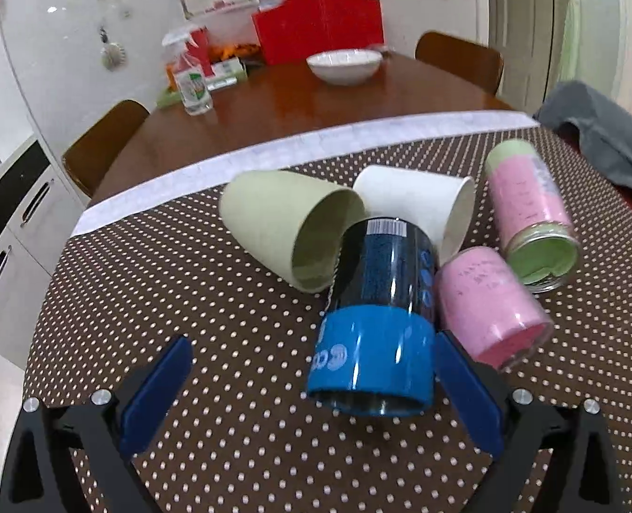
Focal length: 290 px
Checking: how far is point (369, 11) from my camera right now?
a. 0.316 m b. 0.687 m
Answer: b
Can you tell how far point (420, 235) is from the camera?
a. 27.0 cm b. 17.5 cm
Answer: b
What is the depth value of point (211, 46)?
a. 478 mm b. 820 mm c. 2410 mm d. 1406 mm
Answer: b
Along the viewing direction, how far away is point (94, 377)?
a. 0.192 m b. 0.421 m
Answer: a
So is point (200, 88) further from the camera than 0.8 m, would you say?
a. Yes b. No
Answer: b
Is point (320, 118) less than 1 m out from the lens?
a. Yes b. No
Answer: a
